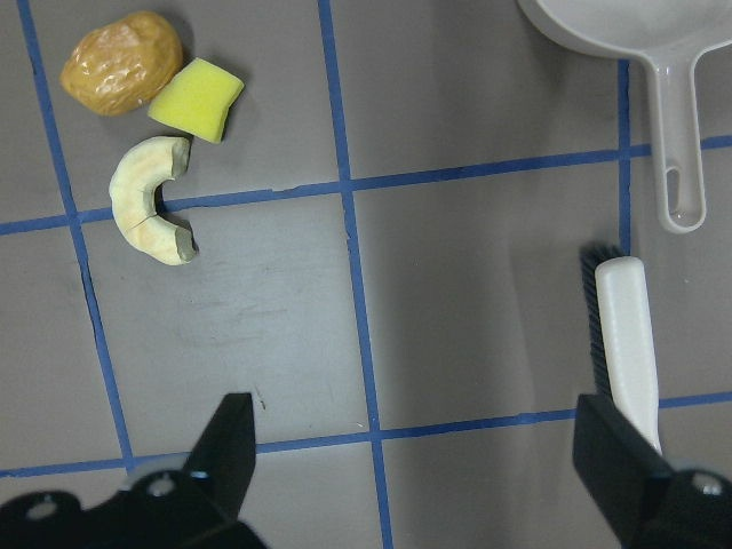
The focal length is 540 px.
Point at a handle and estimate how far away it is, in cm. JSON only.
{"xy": [671, 94], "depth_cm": 37.7}
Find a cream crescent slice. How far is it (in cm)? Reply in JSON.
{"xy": [156, 160], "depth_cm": 42.8}
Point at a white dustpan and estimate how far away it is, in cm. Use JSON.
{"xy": [665, 34], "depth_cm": 43.5}
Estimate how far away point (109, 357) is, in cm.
49.1
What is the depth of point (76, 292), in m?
0.48
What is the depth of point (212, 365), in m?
0.49
